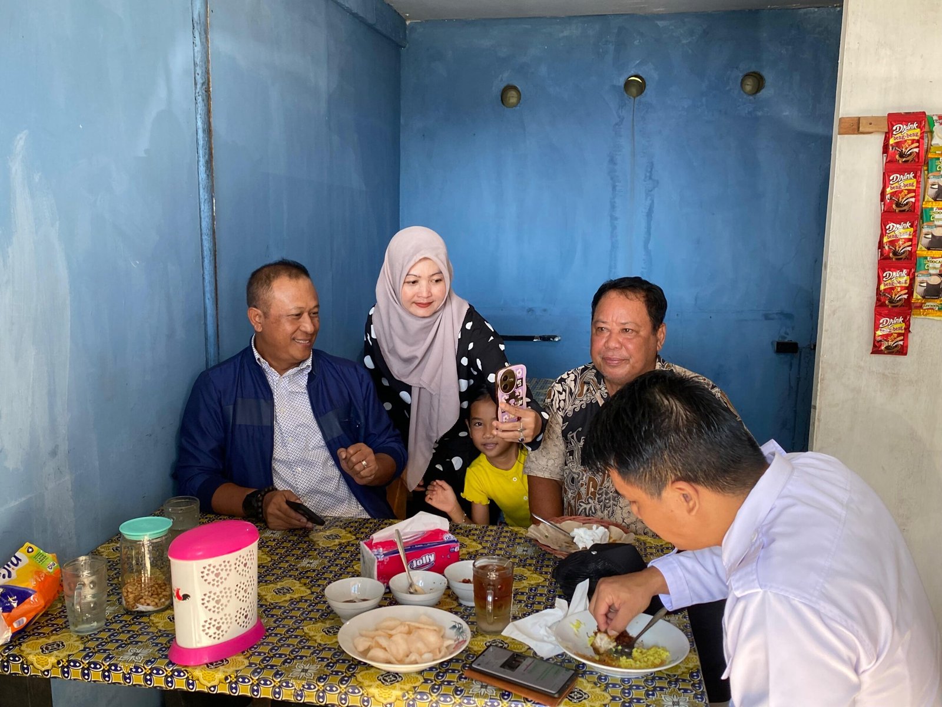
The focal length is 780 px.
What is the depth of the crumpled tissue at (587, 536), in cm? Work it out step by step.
Edges: (573, 540), (609, 532)
Real size ≈ 9.1 cm
Apparent size = √((609 - 573)² + (540 - 532)²) = 37 px
Depth = focal length · real size / apparent size = 780 · 9.1 / 37 = 191.8 cm
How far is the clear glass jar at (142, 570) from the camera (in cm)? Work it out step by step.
Edges: (145, 516), (145, 612)
Real size ≈ 20.1 cm
Apparent size = 612 - 516 = 96 px
Depth = focal length · real size / apparent size = 780 · 20.1 / 96 = 163.3 cm
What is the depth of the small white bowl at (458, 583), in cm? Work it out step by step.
Edges: (463, 560), (464, 605)
Real size ≈ 9.9 cm
Apparent size = √((464 - 463)² + (605 - 560)²) = 45 px
Depth = focal length · real size / apparent size = 780 · 9.9 / 45 = 171.6 cm
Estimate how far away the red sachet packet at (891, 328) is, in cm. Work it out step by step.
Edges: (891, 307), (891, 355)
Real size ≈ 18.0 cm
Apparent size = 355 - 307 = 48 px
Depth = focal length · real size / apparent size = 780 · 18.0 / 48 = 292.5 cm
